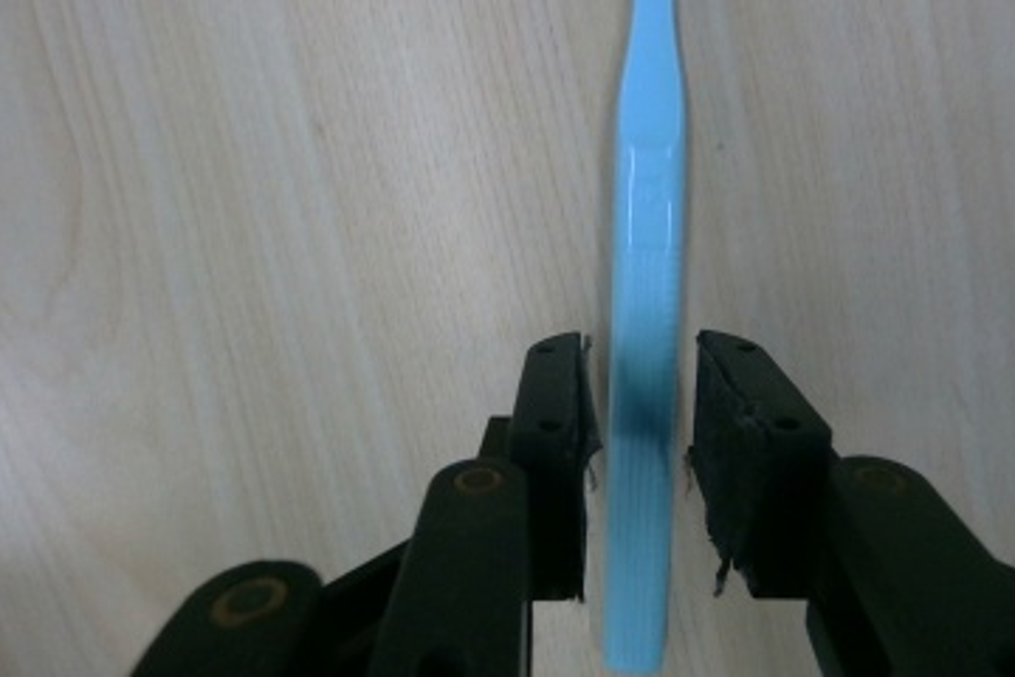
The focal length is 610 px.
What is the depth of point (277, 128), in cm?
11.8
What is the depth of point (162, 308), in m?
0.123
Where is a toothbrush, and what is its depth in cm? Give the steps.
Location: (647, 210)
Edge pixels: (613, 334), (675, 336)
Apparent size = √((675 − 613)² + (336 − 334)²) = 62 px
True size ≈ 1.2 cm
Distance from the camera = focal length × true size ÷ apparent size = 610 × 1.2 ÷ 62 = 11.8 cm
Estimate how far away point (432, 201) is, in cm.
11.7
